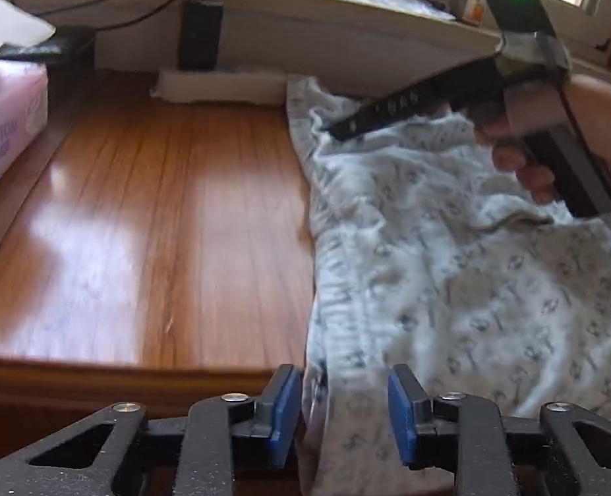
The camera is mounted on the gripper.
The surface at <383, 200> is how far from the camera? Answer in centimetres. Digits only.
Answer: 32.3
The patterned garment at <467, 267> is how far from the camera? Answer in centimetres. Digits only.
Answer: 28.4
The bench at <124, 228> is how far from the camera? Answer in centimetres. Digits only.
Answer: 28.2
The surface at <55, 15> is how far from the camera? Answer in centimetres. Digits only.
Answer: 43.5
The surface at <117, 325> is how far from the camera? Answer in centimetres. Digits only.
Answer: 21.9
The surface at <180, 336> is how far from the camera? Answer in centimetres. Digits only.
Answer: 22.3
